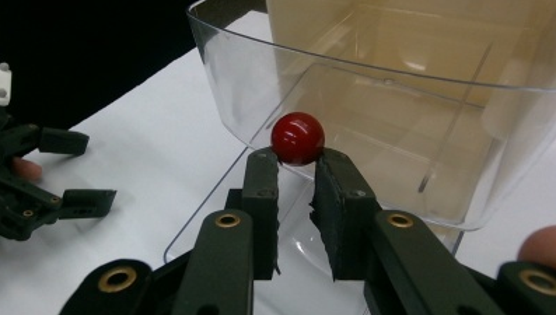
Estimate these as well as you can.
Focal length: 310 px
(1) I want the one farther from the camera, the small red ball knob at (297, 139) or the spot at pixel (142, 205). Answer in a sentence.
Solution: The spot at pixel (142, 205), it's more distant.
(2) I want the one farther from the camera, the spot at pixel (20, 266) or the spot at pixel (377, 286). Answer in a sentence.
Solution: The spot at pixel (20, 266), it's more distant.
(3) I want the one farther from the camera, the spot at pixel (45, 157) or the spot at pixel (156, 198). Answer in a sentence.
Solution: The spot at pixel (45, 157), it's more distant.
